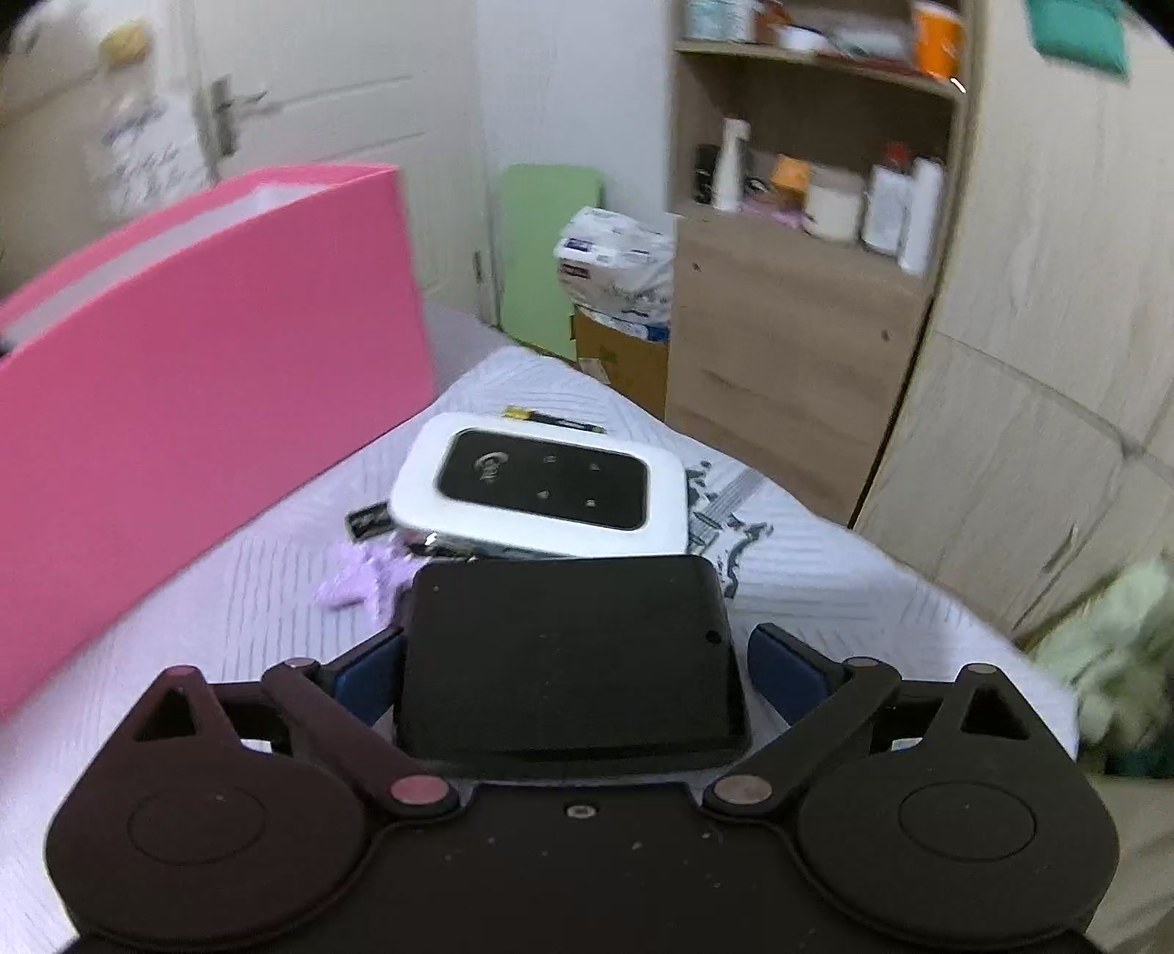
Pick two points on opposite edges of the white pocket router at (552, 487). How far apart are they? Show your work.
Actual size: about 10.2 cm
Edge pixels: (394, 479), (688, 494)
Size in the image = sqrt((688 - 394)^2 + (494 - 479)^2) = 294 px
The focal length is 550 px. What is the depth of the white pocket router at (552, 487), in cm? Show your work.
Distance from the camera = focal length * actual size / size in the image = 550 * 10.2 / 294 = 19.1 cm
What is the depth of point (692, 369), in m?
1.02
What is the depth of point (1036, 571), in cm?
67.1
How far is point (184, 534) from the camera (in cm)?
17.0
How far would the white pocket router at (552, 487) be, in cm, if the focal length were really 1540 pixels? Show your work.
Distance from the camera = focal length * actual size / size in the image = 1540 * 10.2 / 294 = 53.4 cm
